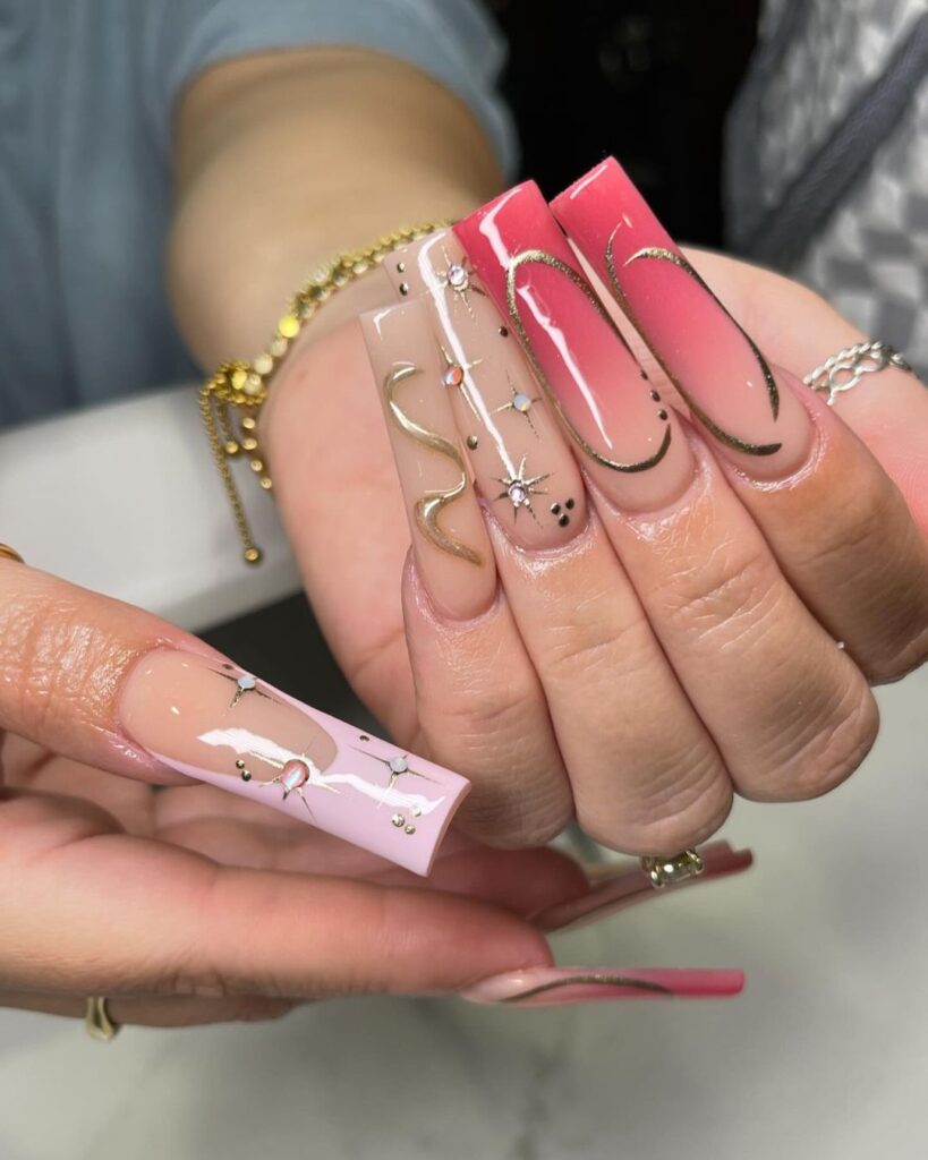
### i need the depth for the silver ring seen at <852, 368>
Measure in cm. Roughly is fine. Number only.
23

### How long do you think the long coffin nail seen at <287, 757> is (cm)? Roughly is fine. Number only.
5

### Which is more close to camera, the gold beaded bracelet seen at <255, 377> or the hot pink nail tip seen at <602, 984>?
hot pink nail tip

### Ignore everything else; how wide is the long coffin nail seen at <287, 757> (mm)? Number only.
14

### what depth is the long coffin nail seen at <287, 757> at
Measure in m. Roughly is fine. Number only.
0.21

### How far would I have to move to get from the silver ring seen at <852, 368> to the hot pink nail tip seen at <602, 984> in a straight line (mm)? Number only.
101

